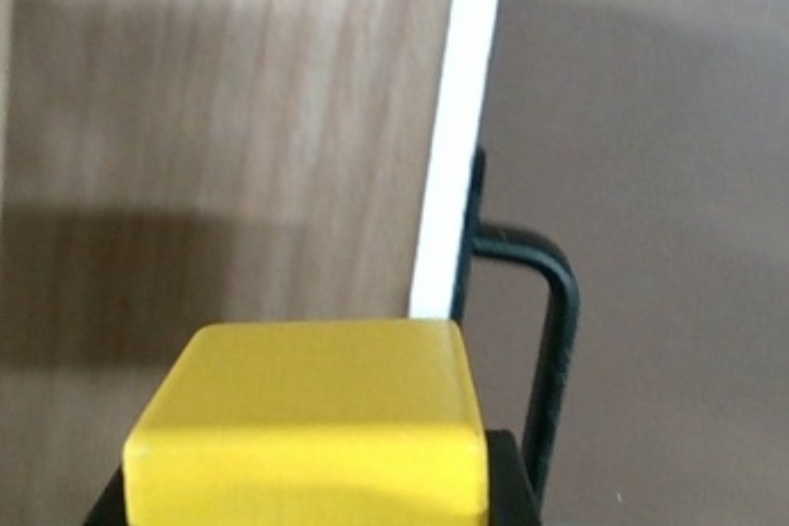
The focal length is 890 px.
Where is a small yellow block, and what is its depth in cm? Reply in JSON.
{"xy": [309, 467], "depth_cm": 12.1}
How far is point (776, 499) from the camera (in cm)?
39.9
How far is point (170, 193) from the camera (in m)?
0.267
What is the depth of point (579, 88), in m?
0.374
